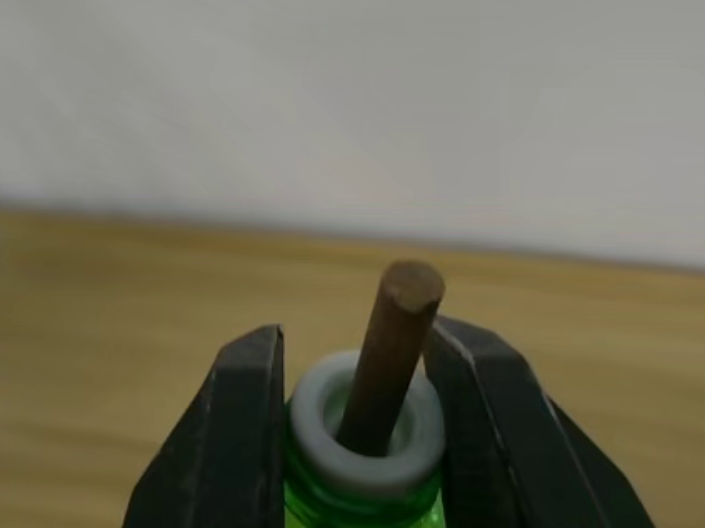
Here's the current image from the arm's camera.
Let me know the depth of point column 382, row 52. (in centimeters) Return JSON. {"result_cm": 22}
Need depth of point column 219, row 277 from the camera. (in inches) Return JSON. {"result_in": 11}
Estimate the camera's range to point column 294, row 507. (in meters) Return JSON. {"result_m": 0.08}
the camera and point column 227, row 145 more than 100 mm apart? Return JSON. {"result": true}
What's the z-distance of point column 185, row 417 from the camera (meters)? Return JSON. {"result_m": 0.07}
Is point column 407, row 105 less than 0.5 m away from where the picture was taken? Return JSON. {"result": true}
